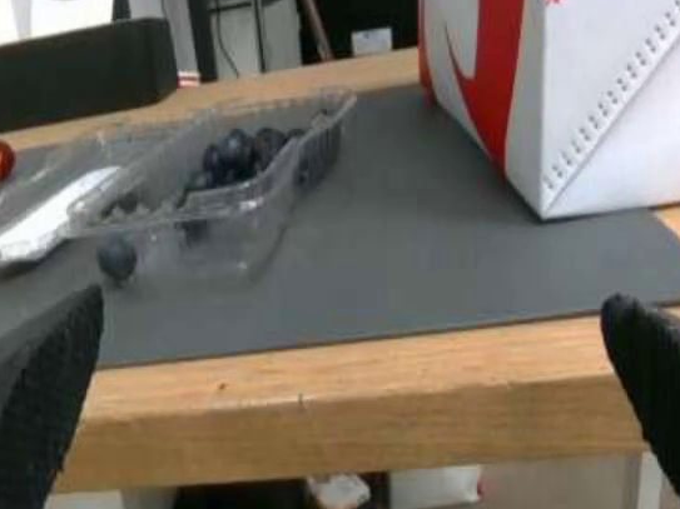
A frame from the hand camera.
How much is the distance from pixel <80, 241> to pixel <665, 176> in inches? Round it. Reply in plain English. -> That's roughly 11 inches.
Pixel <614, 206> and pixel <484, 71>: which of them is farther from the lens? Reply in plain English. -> I'd go with pixel <484, 71>.
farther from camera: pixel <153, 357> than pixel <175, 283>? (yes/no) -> no
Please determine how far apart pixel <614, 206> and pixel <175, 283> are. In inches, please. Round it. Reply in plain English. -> Roughly 7 inches.
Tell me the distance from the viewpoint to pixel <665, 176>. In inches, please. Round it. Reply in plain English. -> That's 10 inches.
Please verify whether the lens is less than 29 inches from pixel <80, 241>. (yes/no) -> yes
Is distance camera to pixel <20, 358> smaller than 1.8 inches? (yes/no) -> no
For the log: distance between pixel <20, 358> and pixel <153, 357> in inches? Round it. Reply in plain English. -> Estimated: 5 inches.
